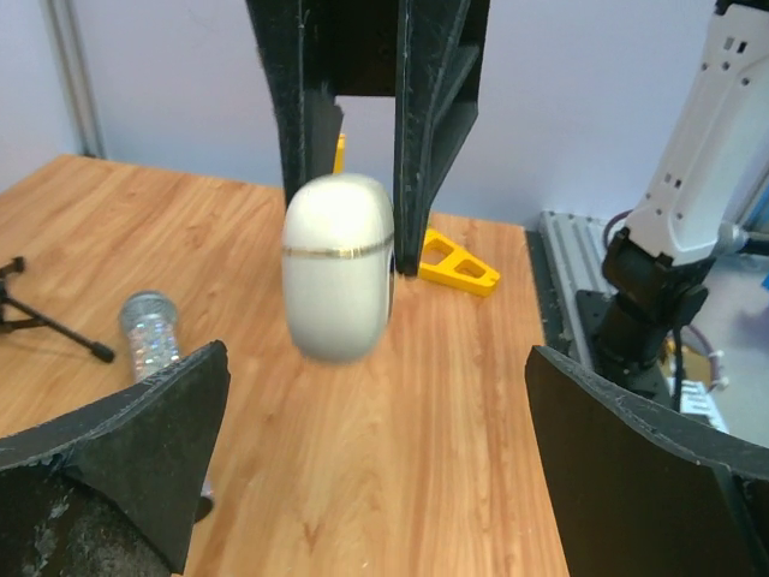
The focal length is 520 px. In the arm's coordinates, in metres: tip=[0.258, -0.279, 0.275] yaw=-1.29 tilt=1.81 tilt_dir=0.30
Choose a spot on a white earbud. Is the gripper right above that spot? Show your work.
White earbud: pixel (340, 225)
Where the gripper would land: (378, 354)
Offset right in the picture ~ -0.012 m
Offset up in the picture ~ -0.012 m (measured parallel to the ground, though from here the point appears above the landing spot)
Picture right, in the arm's axes = (cos(yaw), sin(yaw)) = (cos(-1.29), sin(-1.29)) = (0.277, -0.961)
Picture up, in the arm's axes = (-sin(yaw), cos(yaw)) = (0.961, 0.277)
Move = offset right * picture right + offset up * picture up = -0.012 * (0.277, -0.961) + (-0.012) * (0.961, 0.277) = (-0.015, 0.008) m
Target = tip + move = (0.258, -0.279) + (-0.015, 0.008) = (0.243, -0.271) m
Distance to move = sqrt((-0.015)**2 + 0.008**2) = 0.017 m
Lined up (within 0.02 m)? 0.017 < 0.02, so yes
